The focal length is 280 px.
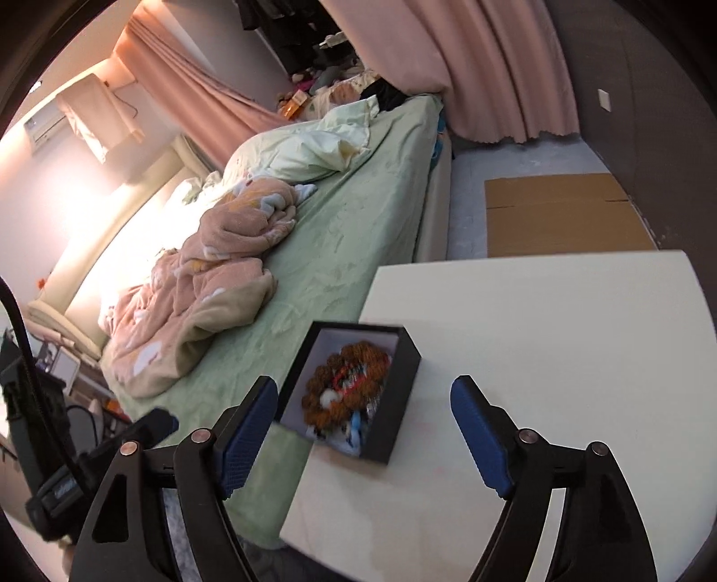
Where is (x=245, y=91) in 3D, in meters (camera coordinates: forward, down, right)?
(1.436, -1.608, -0.865)

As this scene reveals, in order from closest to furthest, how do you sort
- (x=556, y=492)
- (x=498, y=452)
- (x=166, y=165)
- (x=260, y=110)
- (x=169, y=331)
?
(x=498, y=452) < (x=556, y=492) < (x=169, y=331) < (x=260, y=110) < (x=166, y=165)

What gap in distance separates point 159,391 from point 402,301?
1.835ft

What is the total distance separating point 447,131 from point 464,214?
2.130ft

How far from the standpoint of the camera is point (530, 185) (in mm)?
977

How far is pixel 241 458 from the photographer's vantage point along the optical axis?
2.88 inches

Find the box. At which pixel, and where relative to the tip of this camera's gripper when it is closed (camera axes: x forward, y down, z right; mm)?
[403,394], offset (110, 41, 37)

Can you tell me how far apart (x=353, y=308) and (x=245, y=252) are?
11.23 inches

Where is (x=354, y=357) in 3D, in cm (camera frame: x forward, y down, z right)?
(28.1, 5.1, -0.8)

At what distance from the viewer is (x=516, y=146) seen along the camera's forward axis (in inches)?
47.15

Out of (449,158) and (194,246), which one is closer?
(194,246)

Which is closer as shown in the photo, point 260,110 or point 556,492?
point 556,492

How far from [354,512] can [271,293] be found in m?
0.368

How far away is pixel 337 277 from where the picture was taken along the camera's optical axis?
420 mm

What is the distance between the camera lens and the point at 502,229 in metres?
0.913

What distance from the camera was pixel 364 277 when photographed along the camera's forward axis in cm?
40.1

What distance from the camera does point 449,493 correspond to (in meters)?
0.180

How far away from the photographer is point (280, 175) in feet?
2.381
